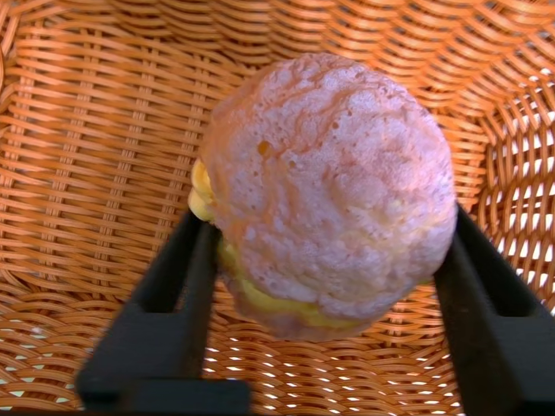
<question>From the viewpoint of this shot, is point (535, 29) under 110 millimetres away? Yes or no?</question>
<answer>no</answer>
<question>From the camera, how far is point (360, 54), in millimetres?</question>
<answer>164 millimetres</answer>
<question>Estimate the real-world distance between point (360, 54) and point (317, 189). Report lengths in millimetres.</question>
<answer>104 millimetres</answer>
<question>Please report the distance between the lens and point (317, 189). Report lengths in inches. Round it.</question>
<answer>3 inches</answer>
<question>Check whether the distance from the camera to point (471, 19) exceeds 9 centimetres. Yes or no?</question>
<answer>yes</answer>
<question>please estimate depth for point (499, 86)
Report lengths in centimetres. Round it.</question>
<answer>17 centimetres</answer>
